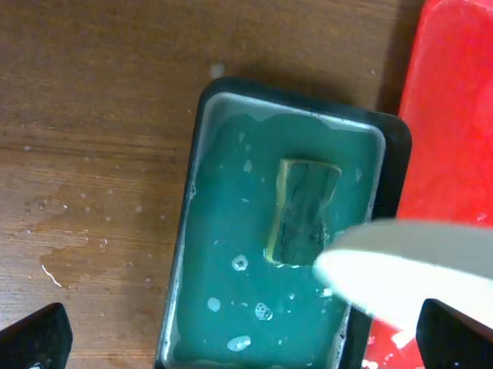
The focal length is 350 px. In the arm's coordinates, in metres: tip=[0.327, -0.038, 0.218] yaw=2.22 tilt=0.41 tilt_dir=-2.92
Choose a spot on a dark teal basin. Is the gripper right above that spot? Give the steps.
Dark teal basin: at (197, 217)
Going straight down, the gripper lands at: (201, 212)
Error right in the image ≈ -0.004 m
Error up in the image ≈ -0.004 m
Image right, in the arm's axes = (cos(yaw), sin(yaw)) = (cos(2.22), sin(2.22)) = (-0.605, 0.797)
Image up, in the arm's axes = (-sin(yaw), cos(yaw)) = (-0.797, -0.605)
Move = error right × image right + error up × image up = -0.004 × (-0.605, 0.797) + (-0.004) × (-0.797, -0.605) = (0.006, -0.001) m
New position = tip + move = (0.327, -0.038) + (0.006, -0.001) = (0.333, -0.039) m
Length of the move = √(0.006² + (-0.001)²) = 0.006 m
Lined up (within 0.02 m)? 0.006 < 0.02, so yes
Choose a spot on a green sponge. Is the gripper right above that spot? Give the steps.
Green sponge: at (302, 212)
Going straight down, the gripper lands at: (201, 212)
Error right in the image ≈ 0.088 m
Error up in the image ≈ 0.001 m
Image right, in the arm's axes = (cos(yaw), sin(yaw)) = (cos(2.22), sin(2.22)) = (-0.605, 0.797)
Image up, in the arm's axes = (-sin(yaw), cos(yaw)) = (-0.797, -0.605)
Move = error right × image right + error up × image up = 0.088 × (-0.605, 0.797) + 0.001 × (-0.797, -0.605) = (-0.054, 0.070) m
New position = tip + move = (0.327, -0.038) + (-0.054, 0.070) = (0.273, 0.032) m
Length of the move = √((-0.054)² + 0.070²) = 0.088 m
Lined up (within 0.02 m)? 0.088 ≥ 0.02, so no
